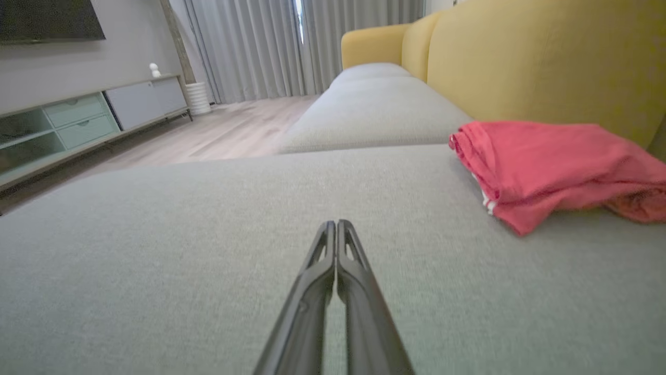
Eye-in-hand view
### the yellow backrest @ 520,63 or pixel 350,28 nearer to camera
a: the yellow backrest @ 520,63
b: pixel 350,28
a

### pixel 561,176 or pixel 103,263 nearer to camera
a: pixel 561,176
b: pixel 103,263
a

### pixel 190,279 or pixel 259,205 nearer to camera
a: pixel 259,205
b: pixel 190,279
b

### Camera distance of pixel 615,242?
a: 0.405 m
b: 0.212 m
b

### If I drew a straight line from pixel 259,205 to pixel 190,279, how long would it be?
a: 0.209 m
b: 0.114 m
b

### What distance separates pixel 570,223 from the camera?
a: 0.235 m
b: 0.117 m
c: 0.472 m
a

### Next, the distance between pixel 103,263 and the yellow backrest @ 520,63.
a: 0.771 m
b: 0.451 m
a

